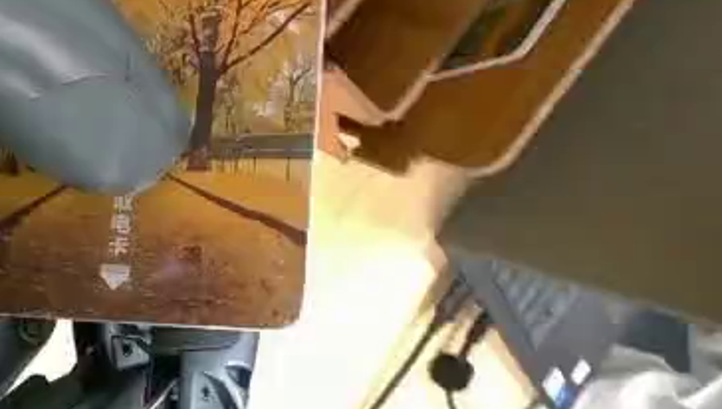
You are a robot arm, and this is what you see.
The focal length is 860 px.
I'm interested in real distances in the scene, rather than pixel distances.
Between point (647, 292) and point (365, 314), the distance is 150 mm.
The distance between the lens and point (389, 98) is 248 mm.
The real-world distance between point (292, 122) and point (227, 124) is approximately 9 mm.
